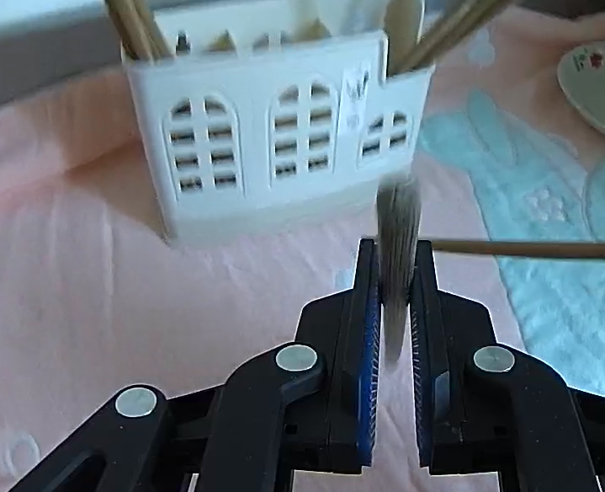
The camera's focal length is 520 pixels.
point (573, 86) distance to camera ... 45.5 centimetres.
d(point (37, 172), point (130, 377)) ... 18.4 centimetres.
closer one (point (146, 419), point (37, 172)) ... Point (146, 419).
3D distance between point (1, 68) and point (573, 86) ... 52.9 centimetres.
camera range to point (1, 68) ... 33.8 centimetres.
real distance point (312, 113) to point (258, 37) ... 6.7 centimetres.
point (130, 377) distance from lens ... 29.0 centimetres.
